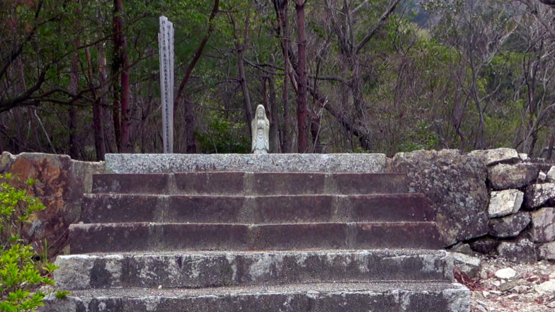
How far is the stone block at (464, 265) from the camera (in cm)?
546.1
